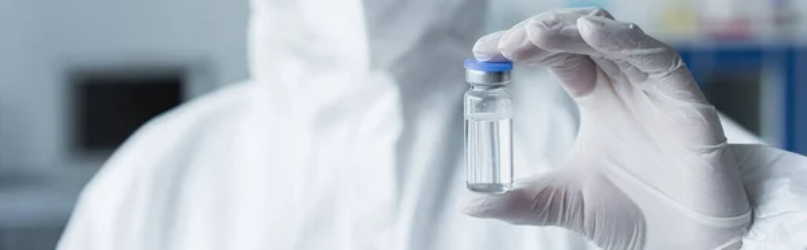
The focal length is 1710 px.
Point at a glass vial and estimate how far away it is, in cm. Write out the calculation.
Location: (488, 127)
Endpoints: (487, 62), (490, 192)
Span in pixels = sqrt((490 - 487)^2 + (192 - 62)^2) = 130 px
Actual span: about 5.9 cm
Distance from the camera = focal length * actual span / span in pixels = 1710 * 5.9 / 130 = 77.6 cm
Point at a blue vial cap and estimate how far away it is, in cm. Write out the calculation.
Location: (488, 66)
Endpoints: (464, 63), (511, 67)
Span in pixels = sqrt((511 - 464)^2 + (67 - 63)^2) = 47 px
Actual span: about 2.0 cm
Distance from the camera = focal length * actual span / span in pixels = 1710 * 2.0 / 47 = 72.8 cm
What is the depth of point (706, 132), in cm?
71.0
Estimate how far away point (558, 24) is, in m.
0.685
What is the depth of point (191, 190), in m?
0.916
